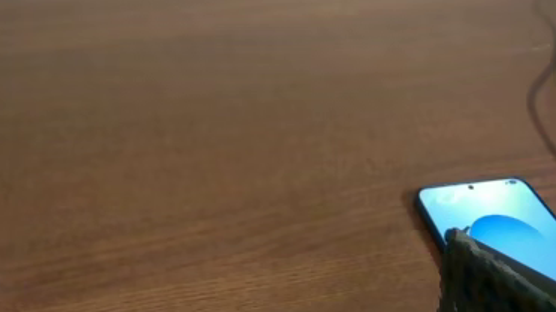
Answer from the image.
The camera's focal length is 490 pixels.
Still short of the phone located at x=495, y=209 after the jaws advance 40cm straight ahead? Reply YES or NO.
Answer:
NO
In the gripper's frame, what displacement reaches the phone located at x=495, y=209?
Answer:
right 17.2cm, down 12.2cm, forward 16.4cm
